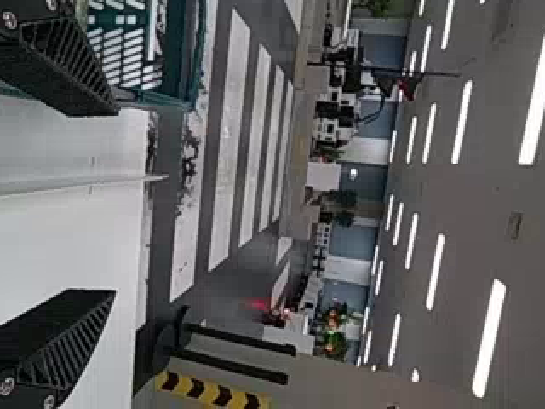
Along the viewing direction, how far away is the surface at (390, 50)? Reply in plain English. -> It's about 1364 centimeters away.
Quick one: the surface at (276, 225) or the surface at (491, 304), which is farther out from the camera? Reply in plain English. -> Probably the surface at (276, 225).
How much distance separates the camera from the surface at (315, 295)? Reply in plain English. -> Around 1166 centimeters.
